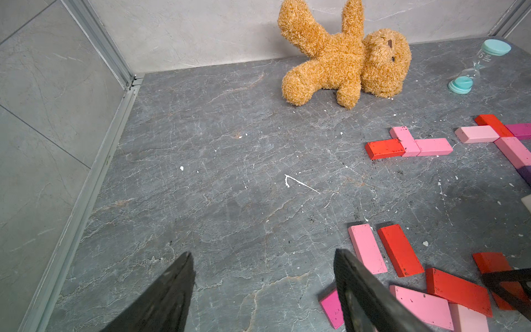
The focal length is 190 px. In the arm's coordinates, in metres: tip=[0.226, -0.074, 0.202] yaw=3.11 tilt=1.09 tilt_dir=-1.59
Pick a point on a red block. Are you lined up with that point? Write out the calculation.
Red block: at (463, 293)
Where the gripper would land if lowered straight down: (269, 286)
Gap right in the image ~ 0.233 m
Gap up in the image ~ -0.010 m
Image right, in the arm's axes = (cos(yaw), sin(yaw)) = (cos(3.11), sin(3.11)) = (-1.000, 0.032)
Image up, in the arm's axes = (-sin(yaw), cos(yaw)) = (-0.032, -1.000)
Move = gap right * image right + gap up * image up = 0.233 * (-1.000, 0.032) + (-0.010) * (-0.032, -1.000) = (-0.233, 0.017) m
Goal = tip + move = (0.226, -0.074) + (-0.233, 0.017) = (-0.007, -0.057) m
Length of the move = sqrt((-0.233)**2 + 0.017**2) = 0.234 m
Lined up (within 0.02 m)? 0.234 >= 0.02, so no
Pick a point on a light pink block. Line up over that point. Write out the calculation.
Light pink block: at (399, 133)
Where the gripper would land if lowered straight down: (269, 286)
Gap right in the image ~ 0.258 m
Gap up in the image ~ 0.232 m
Image right, in the arm's axes = (cos(yaw), sin(yaw)) = (cos(3.11), sin(3.11)) = (-1.000, 0.032)
Image up, in the arm's axes = (-sin(yaw), cos(yaw)) = (-0.032, -1.000)
Move = gap right * image right + gap up * image up = 0.258 * (-1.000, 0.032) + 0.232 * (-0.032, -1.000) = (-0.265, -0.224) m
Goal = tip + move = (0.226, -0.074) + (-0.265, -0.224) = (-0.039, -0.298) m
Length of the move = sqrt((-0.265)**2 + (-0.224)**2) = 0.347 m
Lined up before moving (within 0.02 m)? 0.347 >= 0.02, so no
